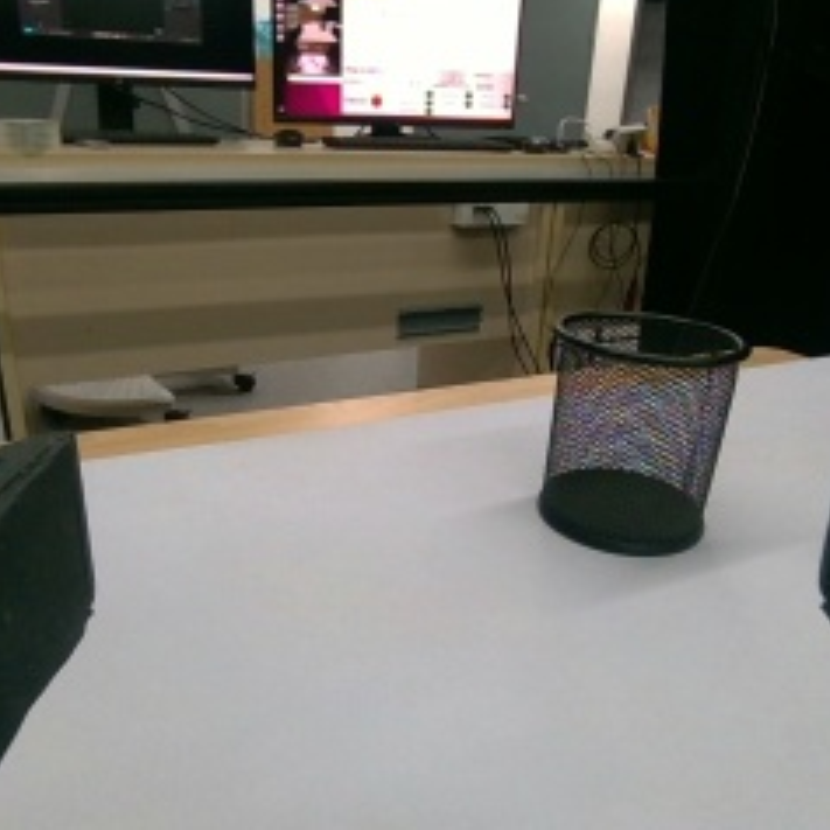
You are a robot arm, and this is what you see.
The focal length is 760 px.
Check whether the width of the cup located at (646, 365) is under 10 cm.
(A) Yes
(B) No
(A) Yes
